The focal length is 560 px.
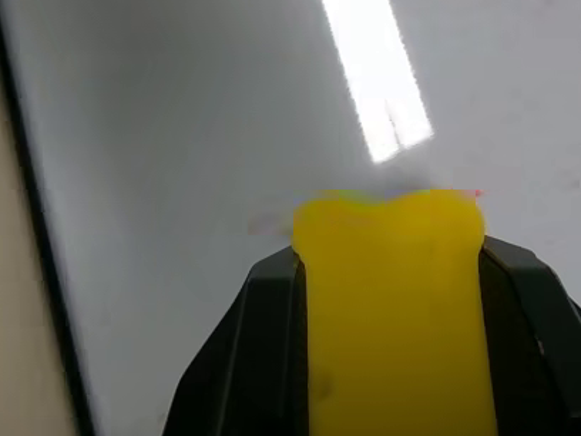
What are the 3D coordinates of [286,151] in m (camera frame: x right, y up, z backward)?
(-0.001, 0.013, -0.111)

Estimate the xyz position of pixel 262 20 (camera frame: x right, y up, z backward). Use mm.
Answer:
(-5, 40, -114)

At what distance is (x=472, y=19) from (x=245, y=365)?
0.084 metres

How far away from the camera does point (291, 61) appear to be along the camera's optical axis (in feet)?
0.370

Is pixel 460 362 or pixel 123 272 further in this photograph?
pixel 123 272

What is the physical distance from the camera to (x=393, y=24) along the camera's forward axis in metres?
0.112

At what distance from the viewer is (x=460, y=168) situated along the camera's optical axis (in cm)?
10.8

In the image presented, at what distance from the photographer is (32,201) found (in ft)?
0.377

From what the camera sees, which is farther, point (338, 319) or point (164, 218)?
point (164, 218)

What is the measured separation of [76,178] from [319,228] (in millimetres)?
55

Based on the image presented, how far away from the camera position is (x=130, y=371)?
0.110 meters

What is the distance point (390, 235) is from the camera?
8.5 centimetres

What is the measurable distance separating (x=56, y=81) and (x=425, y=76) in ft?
0.243

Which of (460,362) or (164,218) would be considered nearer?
(460,362)

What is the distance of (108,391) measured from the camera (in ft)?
0.361

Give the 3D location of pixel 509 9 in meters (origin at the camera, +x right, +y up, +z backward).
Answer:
(0.044, 0.042, -0.110)

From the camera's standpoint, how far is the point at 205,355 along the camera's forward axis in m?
0.069

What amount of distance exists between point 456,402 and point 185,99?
0.249 feet

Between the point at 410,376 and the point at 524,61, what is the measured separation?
0.228 feet

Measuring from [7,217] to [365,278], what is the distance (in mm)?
75

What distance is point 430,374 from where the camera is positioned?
3.02 inches
